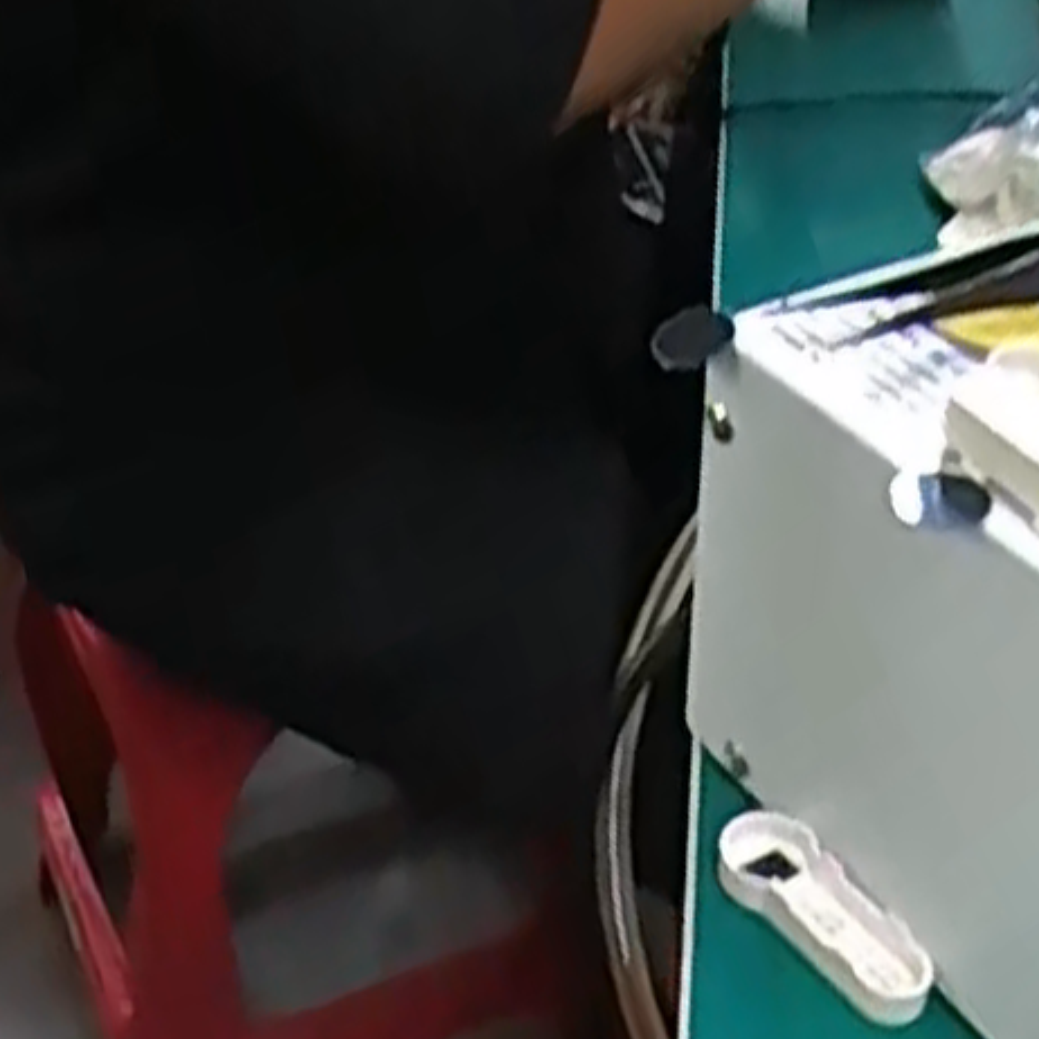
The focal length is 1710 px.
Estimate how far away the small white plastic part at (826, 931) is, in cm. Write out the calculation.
Opposite edges: (725, 823), (926, 1005)
True size ≈ 5.3 cm
Size in the image = √((926 − 725)² + (1005 − 823)²) = 271 px
Depth = focal length × true size ÷ size in the image = 1710 × 5.3 ÷ 271 = 33.4 cm
